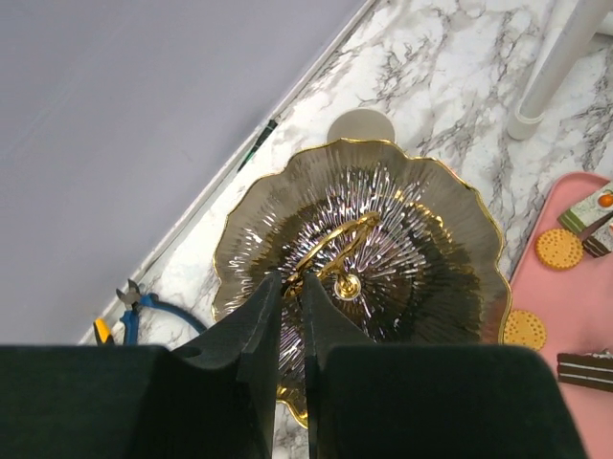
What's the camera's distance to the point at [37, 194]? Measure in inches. 14.8 in.
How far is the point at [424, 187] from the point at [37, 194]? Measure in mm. 378 mm.
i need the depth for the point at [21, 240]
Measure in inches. 15.3 in.
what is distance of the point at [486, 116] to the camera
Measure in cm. 50.8 cm.
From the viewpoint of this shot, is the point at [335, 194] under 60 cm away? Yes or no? Yes.
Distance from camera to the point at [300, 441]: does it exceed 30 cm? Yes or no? Yes.
